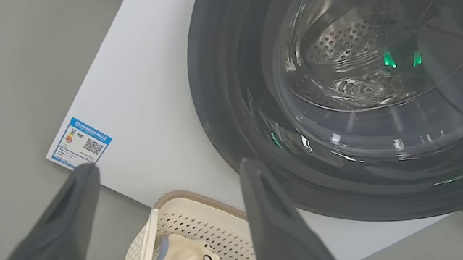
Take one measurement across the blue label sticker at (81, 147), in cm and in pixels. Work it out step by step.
Actual span ~ 6.3 cm
Edge pixels: (61, 137), (99, 157)
Apparent span = sqrt((99 - 61)**2 + (157 - 137)**2) = 43 px
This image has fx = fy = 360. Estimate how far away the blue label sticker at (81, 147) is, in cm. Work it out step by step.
Distance from the camera = focal length * actual span / apparent span = 360 * 6.3 / 43 = 52.7 cm
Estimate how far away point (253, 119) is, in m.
0.43
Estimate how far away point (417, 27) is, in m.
0.41
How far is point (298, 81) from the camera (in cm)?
46.5
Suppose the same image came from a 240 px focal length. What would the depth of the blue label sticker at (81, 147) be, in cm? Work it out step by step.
Distance from the camera = focal length * actual span / apparent span = 240 * 6.3 / 43 = 35.2 cm
